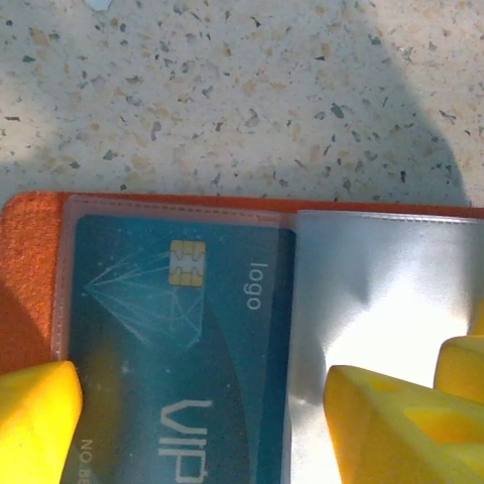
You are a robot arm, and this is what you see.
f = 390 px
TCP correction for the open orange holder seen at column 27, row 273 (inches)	1.6 to the left, then 0.9 up
